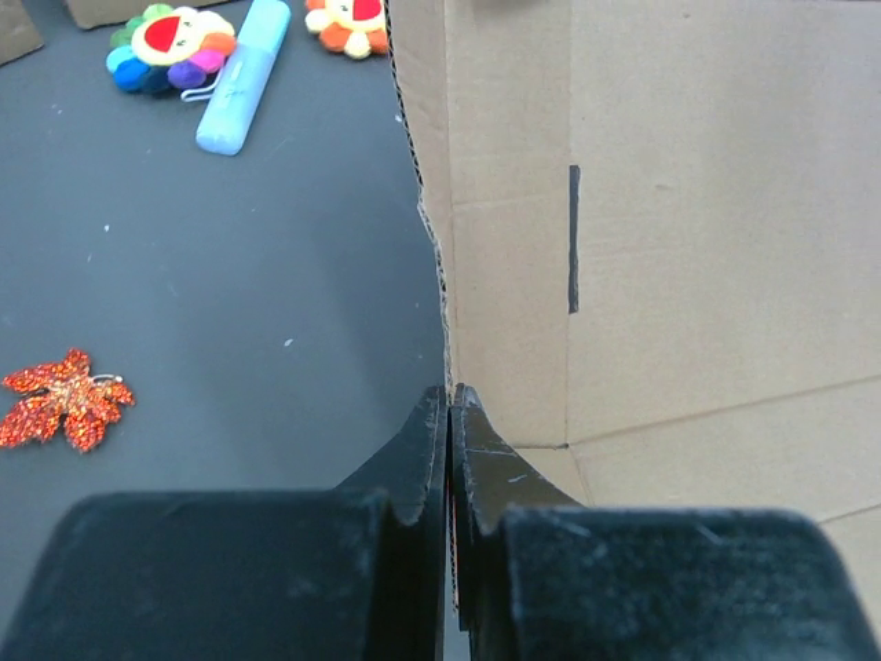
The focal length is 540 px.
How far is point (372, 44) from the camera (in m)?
0.334
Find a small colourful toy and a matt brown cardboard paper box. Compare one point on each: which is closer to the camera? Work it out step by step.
Small colourful toy: pixel (170, 47), depth ≈ 29.2 cm
Matt brown cardboard paper box: pixel (650, 172), depth ≈ 21.8 cm
Comparison: 21.8 < 29.2
Closer to the camera: matt brown cardboard paper box
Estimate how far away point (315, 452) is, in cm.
22.2
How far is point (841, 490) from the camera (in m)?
0.243
